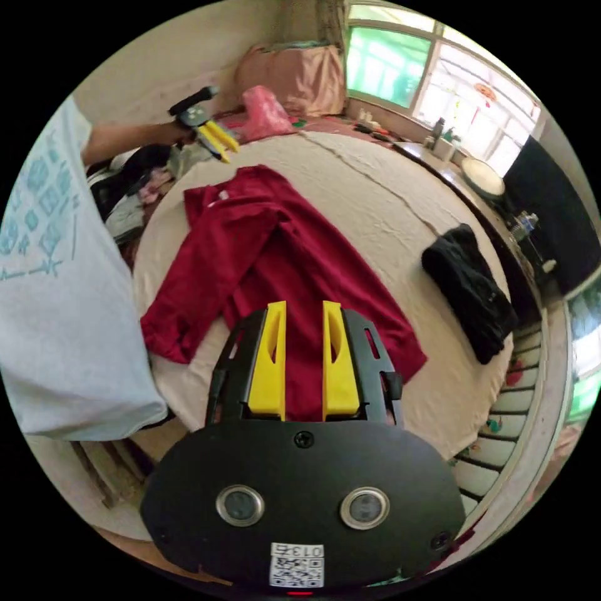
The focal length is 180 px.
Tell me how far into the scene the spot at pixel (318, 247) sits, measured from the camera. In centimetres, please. approx. 32.7 centimetres
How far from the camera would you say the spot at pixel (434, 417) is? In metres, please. approx. 0.234 metres
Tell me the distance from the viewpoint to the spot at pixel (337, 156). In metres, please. approx. 0.494 metres
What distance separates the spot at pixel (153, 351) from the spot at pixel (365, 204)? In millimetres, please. approx. 574 millimetres
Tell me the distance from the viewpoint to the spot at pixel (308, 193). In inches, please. approx. 15.6 inches
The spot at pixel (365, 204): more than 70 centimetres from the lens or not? no
